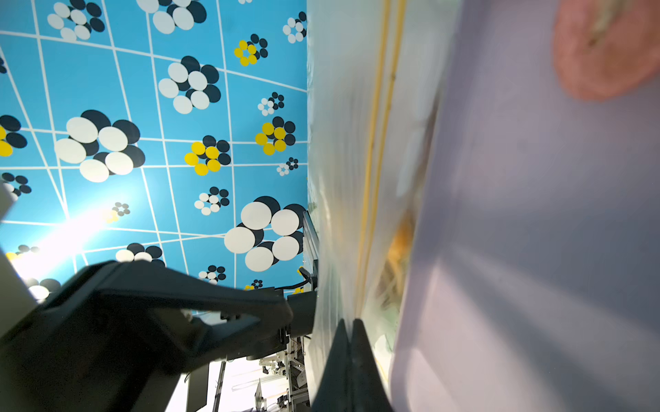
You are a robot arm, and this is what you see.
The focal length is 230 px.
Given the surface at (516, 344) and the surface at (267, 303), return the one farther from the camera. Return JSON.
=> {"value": "surface at (267, 303)"}
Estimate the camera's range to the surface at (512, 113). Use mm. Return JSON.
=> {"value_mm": 77}
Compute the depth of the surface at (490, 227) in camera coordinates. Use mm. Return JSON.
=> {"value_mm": 90}
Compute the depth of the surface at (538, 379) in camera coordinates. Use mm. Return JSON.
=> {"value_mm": 77}
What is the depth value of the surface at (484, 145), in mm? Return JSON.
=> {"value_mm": 87}
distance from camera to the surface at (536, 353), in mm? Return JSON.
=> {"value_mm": 77}
